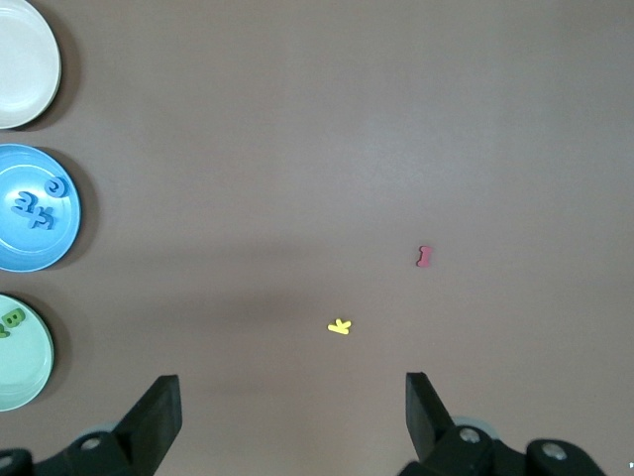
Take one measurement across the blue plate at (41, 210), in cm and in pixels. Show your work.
Real size ≈ 18.4 cm
Edge pixels: (40, 151), (40, 269)
Size in pixels = 269 - 151 = 118 px
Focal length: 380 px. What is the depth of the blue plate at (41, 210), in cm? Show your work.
Distance = focal length · real size / size in pixels = 380 · 18.4 / 118 = 59.3 cm
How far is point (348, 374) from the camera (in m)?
0.626
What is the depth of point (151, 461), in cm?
12.3
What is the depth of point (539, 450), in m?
0.096
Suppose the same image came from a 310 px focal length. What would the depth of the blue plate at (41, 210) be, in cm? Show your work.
Distance = focal length · real size / size in pixels = 310 · 18.4 / 118 = 48.3 cm
